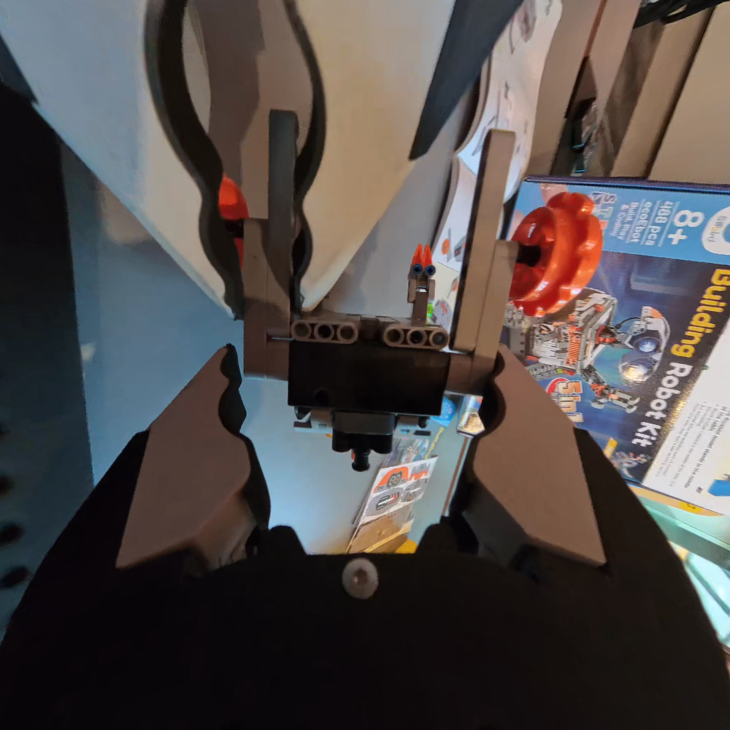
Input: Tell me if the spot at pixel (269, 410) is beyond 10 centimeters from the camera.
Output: Yes
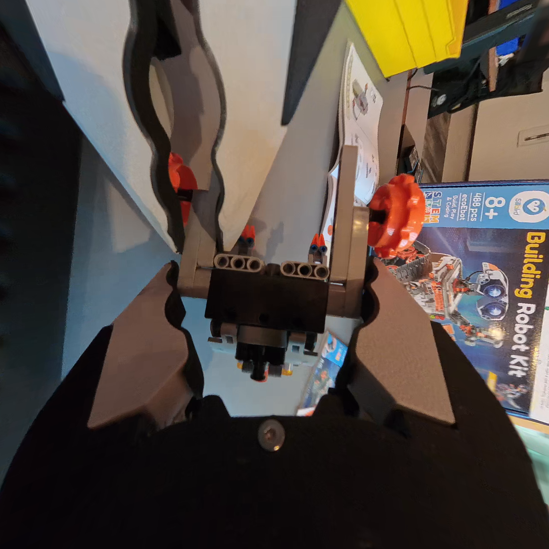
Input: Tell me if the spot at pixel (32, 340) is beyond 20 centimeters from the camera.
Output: No
